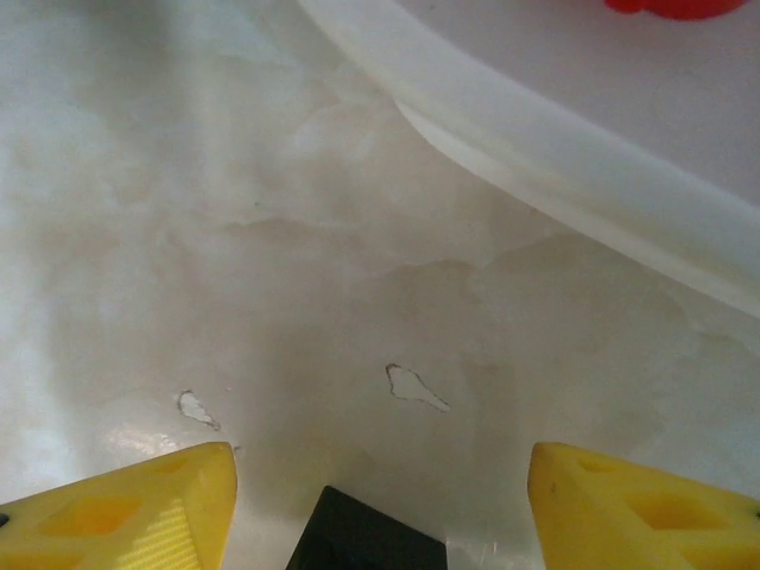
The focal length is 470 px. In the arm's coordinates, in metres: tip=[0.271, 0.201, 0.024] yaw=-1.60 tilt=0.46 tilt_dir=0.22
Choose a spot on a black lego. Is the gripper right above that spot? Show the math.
Black lego: pixel (371, 536)
Spot straight below the gripper: (390, 442)
Offset right in the picture ~ -0.004 m
Offset up in the picture ~ -0.017 m
Picture right, in the arm's axes = (cos(yaw), sin(yaw)) = (cos(-1.60), sin(-1.60)) = (-0.029, -1.000)
Picture up, in the arm's axes = (-sin(yaw), cos(yaw)) = (1.000, -0.029)
Move = offset right * picture right + offset up * picture up = -0.004 * (-0.029, -1.000) + (-0.017) * (1.000, -0.029) = (-0.017, 0.004) m
New position = tip + move = (0.271, 0.201) + (-0.017, 0.004) = (0.254, 0.205) m
Length of the move = sqrt((-0.017)**2 + 0.004**2) = 0.017 m
Lined up (within 0.02 m)? 0.017 < 0.02, so yes
